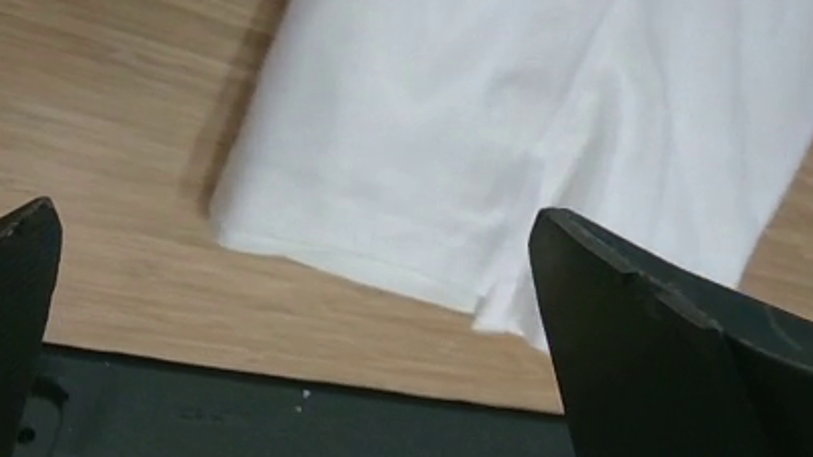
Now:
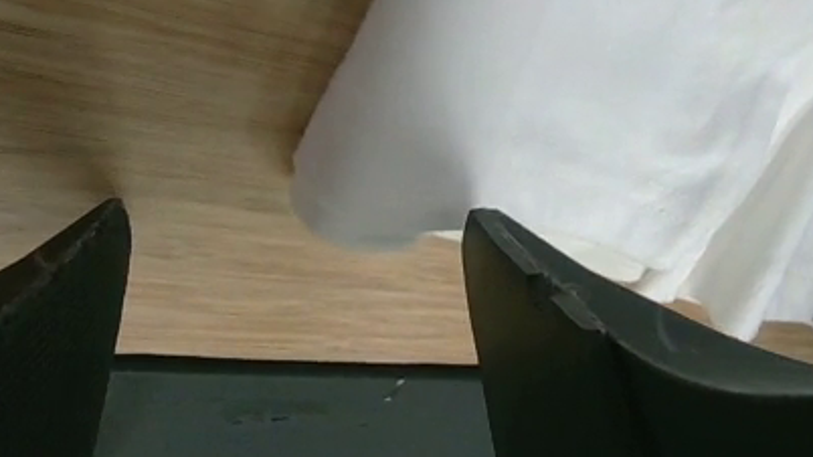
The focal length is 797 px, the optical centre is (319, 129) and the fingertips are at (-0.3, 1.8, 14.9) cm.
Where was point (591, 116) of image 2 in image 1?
[406, 181]
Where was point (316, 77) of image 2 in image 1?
[221, 153]
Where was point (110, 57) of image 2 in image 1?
[93, 137]
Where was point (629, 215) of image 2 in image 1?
[447, 254]
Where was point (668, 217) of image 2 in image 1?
[475, 256]
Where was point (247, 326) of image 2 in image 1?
[191, 335]
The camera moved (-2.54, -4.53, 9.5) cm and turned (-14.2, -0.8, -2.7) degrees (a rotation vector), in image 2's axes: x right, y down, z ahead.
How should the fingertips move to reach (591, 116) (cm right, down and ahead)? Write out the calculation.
In image 1: (406, 181)
Lens distortion: small
Corrected for the turn = (406, 181) rotated by (14.2, 0.8, 2.7) degrees = (421, -14)
Shift in x = 421 − 591 = -170 px
Pixels from centre = 421 − 319 = 102 px
Depth = (focal length × move right − pixels from centre × move ahead) ÷ shift = (797 × (-2.54) − 102 × 9.5) ÷ (-170) = (-2024.38 − 969) ÷ (-170) = -2993.38 ÷ (-170) = 17.6 cm
Right of the camera = (x − centre x) × depth ÷ focal length = (591 − 319) × 17.6 ÷ 797 = 6.0 cm
Down from the camera = (y − centre y) × depth ÷ focal length = (116 − 129) × 17.6 ÷ 797 = -0.3 cm
From the fingertips = (right, down, depth) − fingertips = (6.0, -0.3, 17.6) − (-0.3, 1.8, 14.9) = (6.3, -2.1, 2.7) cm
Would closing now pinch that exact spot? no
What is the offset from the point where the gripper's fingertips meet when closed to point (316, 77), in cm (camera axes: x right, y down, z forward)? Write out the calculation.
In image 1: (221, 153)
Lens distortion: small
Corrected for the turn = (221, 153) rotated by (14.2, 0.8, 2.7) degrees = (234, -52)
Shift in y = -52 − 77 = -129 px
Pixels from centre = -52 − 129 = -181 px
Depth = (focal length × move down − pixels from centre × move ahead) ÷ shift = (797 × (-4.53) − (-181) × 9.5) ÷ (-129) = (-3610.41 − (-1719.5)) ÷ (-129) = -1890.91 ÷ (-129) = 14.7 cm
Right of the camera = (x − centre x) × depth ÷ focal length = (316 − 319) × 14.7 ÷ 797 = -0.1 cm
Down from the camera = (y − centre y) × depth ÷ focal length = (77 − 129) × 14.7 ÷ 797 = -1.0 cm
From the fingertips = (right, down, depth) − fingertips = (-0.1, -1.0, 14.7) − (-0.3, 1.8, 14.9) = (0.2, -2.8, -0.2) cm
Would closing now pinch that exact spot? no
